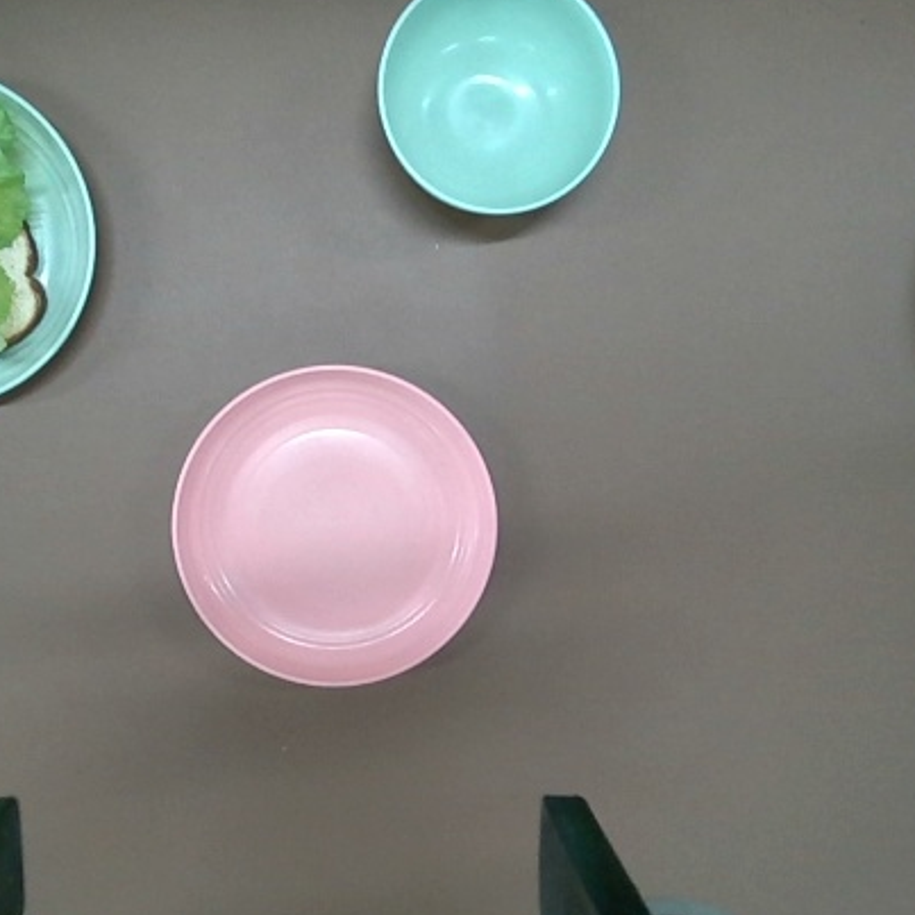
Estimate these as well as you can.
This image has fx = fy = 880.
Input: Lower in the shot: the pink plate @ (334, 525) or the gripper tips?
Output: The gripper tips
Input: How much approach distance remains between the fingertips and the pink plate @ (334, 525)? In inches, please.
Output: Roughly 15.6 inches
